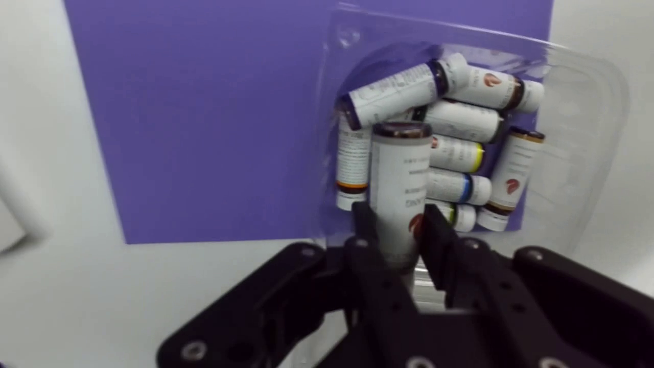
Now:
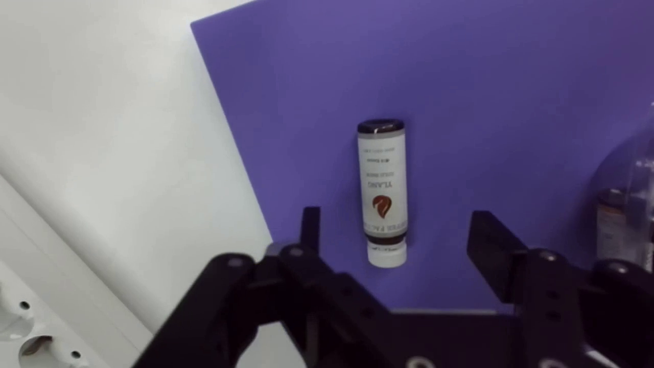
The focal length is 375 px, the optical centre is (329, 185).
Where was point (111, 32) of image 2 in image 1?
out of view
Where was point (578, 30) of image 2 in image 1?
out of view
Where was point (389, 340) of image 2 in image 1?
on the gripper
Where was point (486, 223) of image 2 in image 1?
on the gripper
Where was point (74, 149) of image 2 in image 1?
out of view
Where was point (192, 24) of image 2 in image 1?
out of view
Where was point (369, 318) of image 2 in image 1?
on the gripper
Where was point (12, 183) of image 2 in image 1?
out of view
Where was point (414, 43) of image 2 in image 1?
out of view
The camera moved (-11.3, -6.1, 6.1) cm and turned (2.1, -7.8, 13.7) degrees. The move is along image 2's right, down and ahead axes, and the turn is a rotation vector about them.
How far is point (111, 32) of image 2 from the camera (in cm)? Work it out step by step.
Match in image 1: out of view, so can't triangulate
Depth: about 19.2 cm
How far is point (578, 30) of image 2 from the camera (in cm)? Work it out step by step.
Match in image 1: out of view, so can't triangulate
Depth: about 18.5 cm
